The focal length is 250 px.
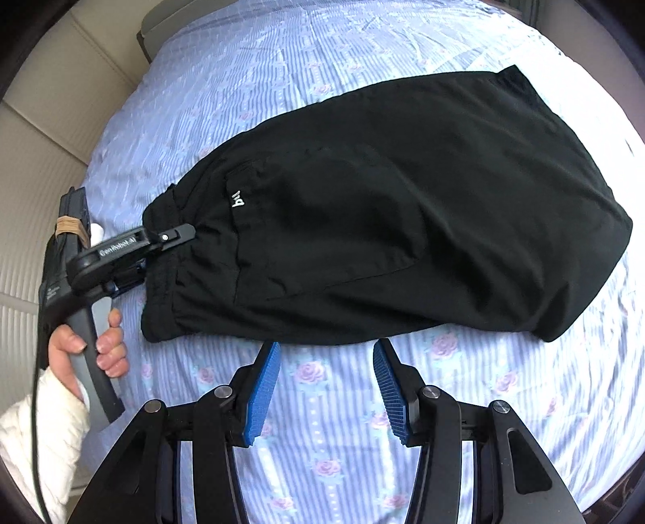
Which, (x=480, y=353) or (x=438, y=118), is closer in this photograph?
(x=480, y=353)

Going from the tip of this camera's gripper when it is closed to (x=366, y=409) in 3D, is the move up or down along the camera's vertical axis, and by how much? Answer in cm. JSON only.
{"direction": "down", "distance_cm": 6.3}

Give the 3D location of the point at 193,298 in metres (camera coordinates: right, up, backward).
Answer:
(-0.113, -0.019, -0.190)

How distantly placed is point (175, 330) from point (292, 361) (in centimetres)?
11.6

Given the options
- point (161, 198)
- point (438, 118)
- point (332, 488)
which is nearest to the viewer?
point (332, 488)

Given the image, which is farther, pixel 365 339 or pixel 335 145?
pixel 335 145

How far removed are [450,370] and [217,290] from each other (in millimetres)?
191

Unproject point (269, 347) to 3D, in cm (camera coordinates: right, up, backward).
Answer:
(-2.5, -3.1, -10.3)

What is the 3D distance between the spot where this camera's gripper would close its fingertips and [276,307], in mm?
62

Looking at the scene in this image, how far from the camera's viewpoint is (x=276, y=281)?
180 millimetres

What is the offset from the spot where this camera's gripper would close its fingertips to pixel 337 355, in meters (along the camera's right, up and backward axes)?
(0.007, -0.023, -0.050)

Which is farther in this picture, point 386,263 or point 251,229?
point 251,229

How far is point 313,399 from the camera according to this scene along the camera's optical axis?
17.6 cm

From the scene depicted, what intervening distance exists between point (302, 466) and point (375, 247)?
0.624 ft

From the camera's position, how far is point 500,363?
5.94 inches

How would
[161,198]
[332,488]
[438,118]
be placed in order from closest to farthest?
[332,488] → [438,118] → [161,198]

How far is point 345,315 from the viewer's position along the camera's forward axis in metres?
0.172

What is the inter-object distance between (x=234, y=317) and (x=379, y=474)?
0.574ft

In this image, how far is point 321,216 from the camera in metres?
0.187

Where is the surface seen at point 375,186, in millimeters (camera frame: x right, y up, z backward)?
(37, 68, -177)

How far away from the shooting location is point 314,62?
271 mm

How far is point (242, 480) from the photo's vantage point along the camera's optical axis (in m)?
0.171

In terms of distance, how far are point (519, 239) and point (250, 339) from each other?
0.235m

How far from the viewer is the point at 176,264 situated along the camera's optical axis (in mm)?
203

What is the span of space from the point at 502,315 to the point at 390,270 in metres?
0.092

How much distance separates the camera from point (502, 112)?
0.592ft

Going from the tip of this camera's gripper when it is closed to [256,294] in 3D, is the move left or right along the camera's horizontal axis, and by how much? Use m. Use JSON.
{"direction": "left", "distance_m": 0.052}
